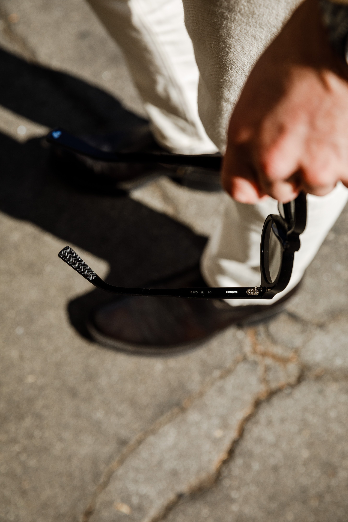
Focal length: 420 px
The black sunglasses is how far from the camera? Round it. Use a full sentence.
The distance from the camera to the black sunglasses is 12 in.
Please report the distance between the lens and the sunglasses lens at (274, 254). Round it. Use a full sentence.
From where the picture was taken, the sunglasses lens at (274, 254) is about 12 in away.
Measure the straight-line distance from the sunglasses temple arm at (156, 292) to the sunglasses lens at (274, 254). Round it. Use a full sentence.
The segment joining the sunglasses temple arm at (156, 292) and the sunglasses lens at (274, 254) has a length of 4 in.
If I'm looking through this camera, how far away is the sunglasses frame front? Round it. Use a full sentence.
Measured from the camera, the sunglasses frame front is 11 in away.
